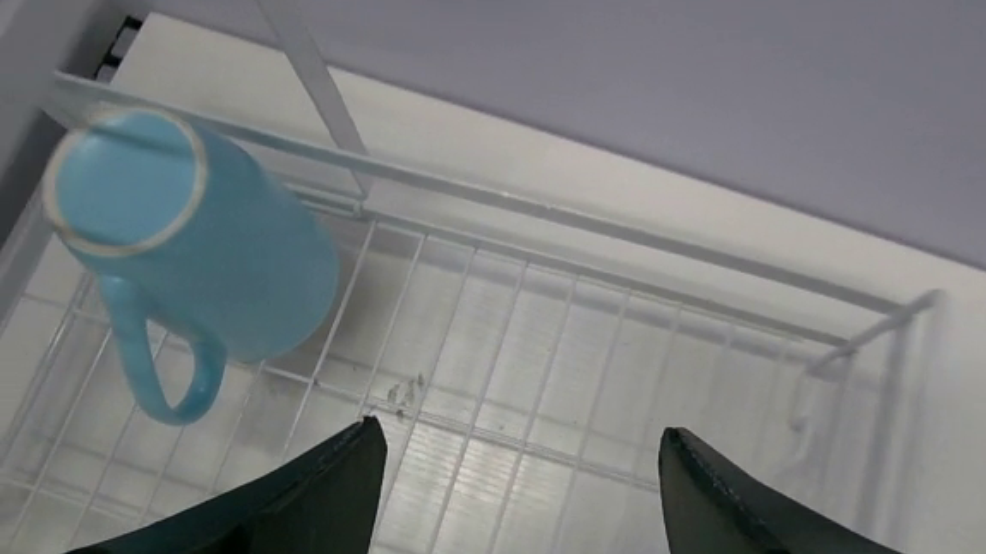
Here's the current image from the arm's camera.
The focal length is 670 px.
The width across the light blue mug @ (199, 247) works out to 0.085 m.
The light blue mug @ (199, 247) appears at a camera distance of 0.239 m.
